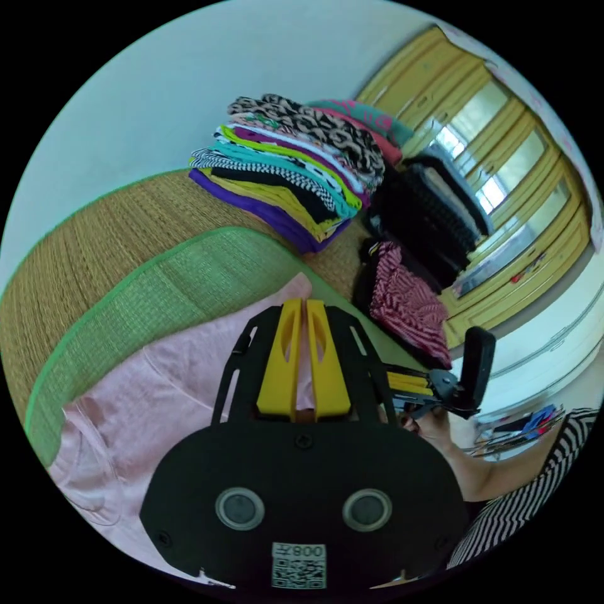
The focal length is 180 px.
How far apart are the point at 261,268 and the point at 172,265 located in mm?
157

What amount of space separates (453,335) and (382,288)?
4.787ft

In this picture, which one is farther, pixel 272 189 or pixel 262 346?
pixel 272 189

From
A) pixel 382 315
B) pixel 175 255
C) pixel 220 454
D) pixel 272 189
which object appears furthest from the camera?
pixel 382 315

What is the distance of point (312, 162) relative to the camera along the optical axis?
0.259 meters

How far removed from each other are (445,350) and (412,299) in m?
0.192

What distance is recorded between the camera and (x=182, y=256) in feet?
0.816

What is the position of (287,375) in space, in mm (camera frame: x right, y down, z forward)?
(-7, 29, 73)

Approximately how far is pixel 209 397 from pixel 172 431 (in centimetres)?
6.7

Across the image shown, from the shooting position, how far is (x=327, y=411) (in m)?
0.061

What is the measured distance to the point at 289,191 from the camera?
12.12 inches

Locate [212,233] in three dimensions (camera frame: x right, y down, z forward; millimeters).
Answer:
(-179, -143, 301)

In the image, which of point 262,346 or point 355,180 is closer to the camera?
point 262,346

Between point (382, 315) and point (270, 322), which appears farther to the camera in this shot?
point (382, 315)

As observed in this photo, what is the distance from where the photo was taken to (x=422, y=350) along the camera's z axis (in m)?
0.414

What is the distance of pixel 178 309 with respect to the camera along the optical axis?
213 mm

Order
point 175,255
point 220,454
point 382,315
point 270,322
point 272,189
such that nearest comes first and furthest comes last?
point 220,454
point 270,322
point 175,255
point 272,189
point 382,315

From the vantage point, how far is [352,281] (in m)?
0.448

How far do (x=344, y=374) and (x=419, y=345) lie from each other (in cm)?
45.5

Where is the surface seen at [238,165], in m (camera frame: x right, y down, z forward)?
(-0.139, -0.297, 0.284)

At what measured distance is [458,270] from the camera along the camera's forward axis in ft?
1.944

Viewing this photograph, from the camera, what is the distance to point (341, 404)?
63 mm

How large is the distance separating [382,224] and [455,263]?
37.1cm
